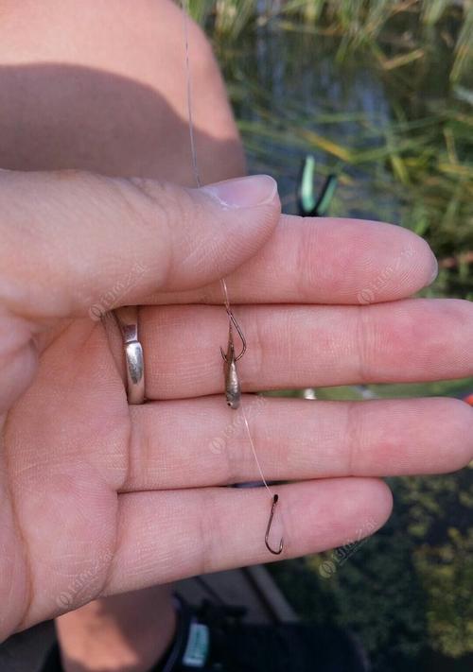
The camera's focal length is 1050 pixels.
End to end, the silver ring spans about 2.0 cm.
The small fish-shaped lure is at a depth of 21.8 cm.
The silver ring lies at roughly 21.4 cm from the camera.
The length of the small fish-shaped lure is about 2.0 cm.
